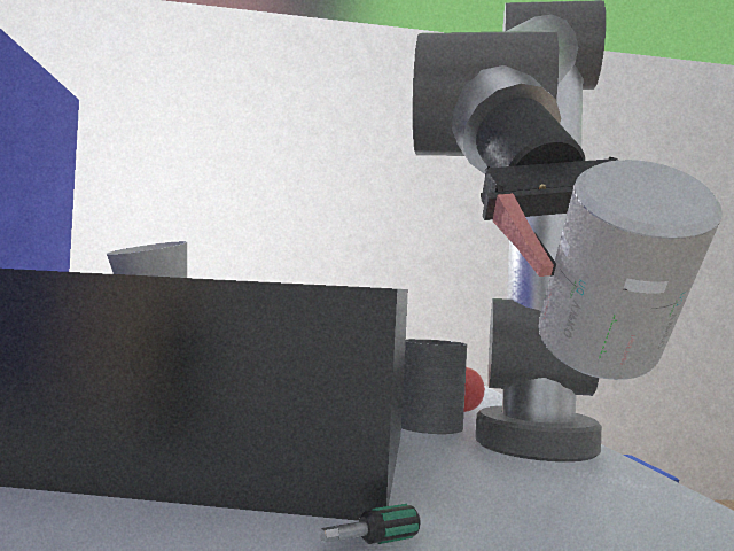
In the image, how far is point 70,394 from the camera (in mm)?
512

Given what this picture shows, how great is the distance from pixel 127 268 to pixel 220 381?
0.175 meters

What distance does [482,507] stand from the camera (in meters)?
0.539

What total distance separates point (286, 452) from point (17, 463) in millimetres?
213

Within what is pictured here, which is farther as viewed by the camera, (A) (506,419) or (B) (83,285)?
(A) (506,419)

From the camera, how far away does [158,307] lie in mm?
508

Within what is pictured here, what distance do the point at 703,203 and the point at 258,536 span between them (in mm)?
337

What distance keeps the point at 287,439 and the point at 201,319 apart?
0.110 meters

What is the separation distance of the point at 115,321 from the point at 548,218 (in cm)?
47.6

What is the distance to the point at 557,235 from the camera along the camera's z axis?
754 mm

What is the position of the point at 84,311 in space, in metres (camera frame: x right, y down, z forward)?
(-0.218, 0.028, 0.513)

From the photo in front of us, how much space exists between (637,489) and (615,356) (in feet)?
0.962

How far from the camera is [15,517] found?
454mm

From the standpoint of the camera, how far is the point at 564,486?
616 mm

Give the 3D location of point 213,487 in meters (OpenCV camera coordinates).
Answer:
(-0.115, 0.159, 0.501)

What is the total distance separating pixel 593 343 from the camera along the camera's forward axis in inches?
15.28

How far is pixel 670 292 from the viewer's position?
36.0cm

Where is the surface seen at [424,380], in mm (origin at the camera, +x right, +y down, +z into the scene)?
(69, 125, 808)

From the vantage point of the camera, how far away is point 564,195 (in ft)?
1.476
